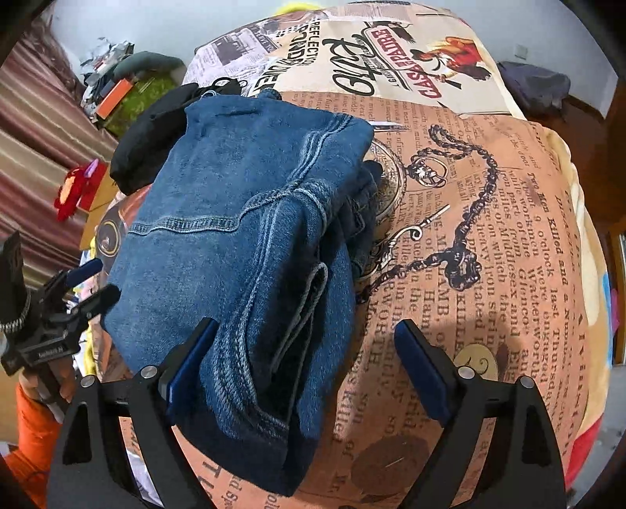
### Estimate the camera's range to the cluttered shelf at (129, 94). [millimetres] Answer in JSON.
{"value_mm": 925}

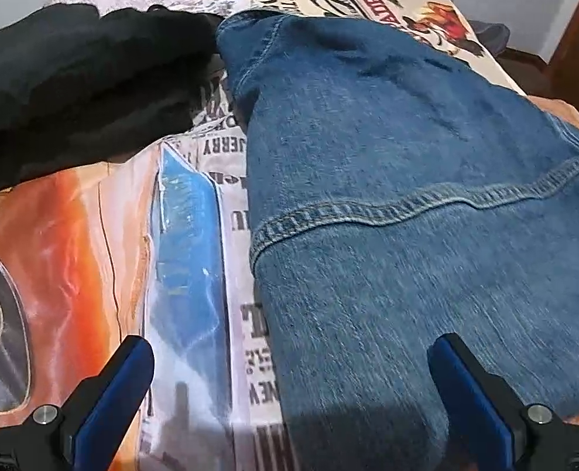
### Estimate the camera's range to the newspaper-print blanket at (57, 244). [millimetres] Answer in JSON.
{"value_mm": 211}

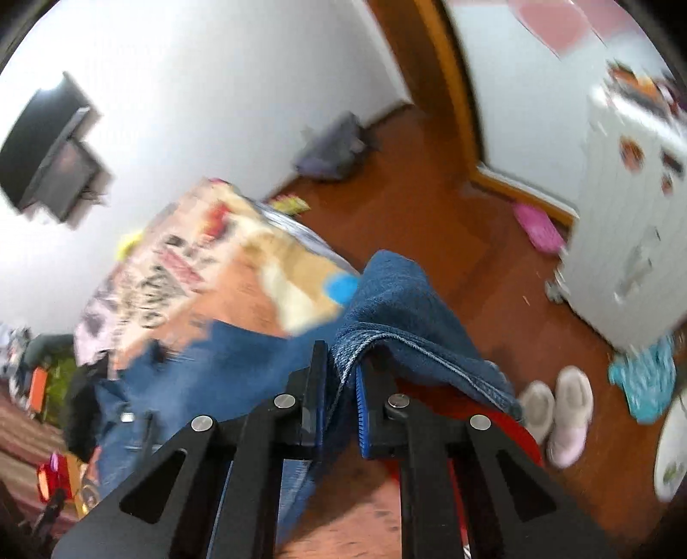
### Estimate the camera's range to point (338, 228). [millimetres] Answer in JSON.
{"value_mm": 1220}

